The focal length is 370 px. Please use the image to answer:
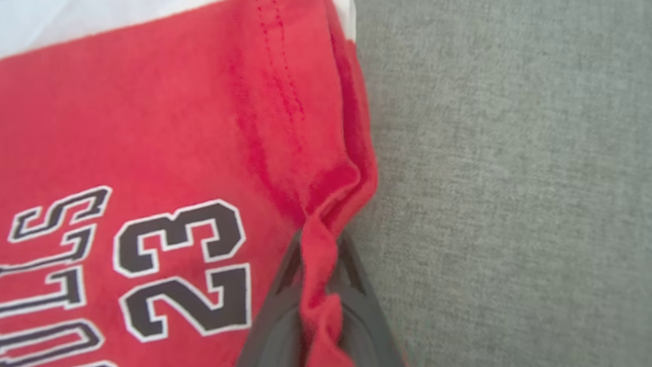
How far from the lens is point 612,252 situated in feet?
0.270

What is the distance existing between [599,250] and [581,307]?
0.014 m

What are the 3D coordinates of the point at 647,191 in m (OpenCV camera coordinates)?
(0.078, 0.002, 0.086)

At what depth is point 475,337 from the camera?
8.0 centimetres

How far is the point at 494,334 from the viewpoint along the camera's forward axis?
0.262 ft

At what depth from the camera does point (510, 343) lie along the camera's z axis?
7.9 cm

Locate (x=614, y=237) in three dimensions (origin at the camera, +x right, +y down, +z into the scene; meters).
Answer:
(0.068, 0.012, 0.083)

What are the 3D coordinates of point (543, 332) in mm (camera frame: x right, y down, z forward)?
(49, 34, 79)

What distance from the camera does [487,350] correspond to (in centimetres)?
7.9

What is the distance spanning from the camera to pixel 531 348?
78 millimetres

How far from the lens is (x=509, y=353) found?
78mm

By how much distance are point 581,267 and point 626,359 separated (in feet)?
0.072

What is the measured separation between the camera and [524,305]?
3.19 inches

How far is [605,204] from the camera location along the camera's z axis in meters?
0.086
